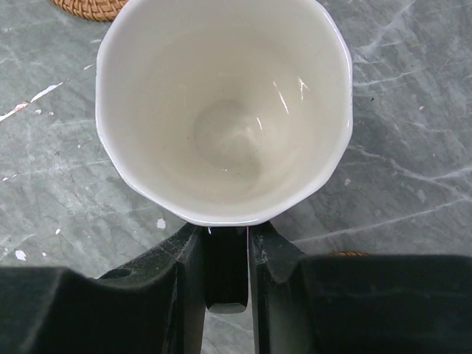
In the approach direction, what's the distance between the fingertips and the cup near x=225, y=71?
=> The cup near x=225, y=71 is 4.5 cm ahead.
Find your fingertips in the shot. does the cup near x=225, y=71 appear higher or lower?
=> The cup near x=225, y=71 is higher in the shot.
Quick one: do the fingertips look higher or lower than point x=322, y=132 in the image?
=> In the image, the fingertips appear lower than point x=322, y=132.
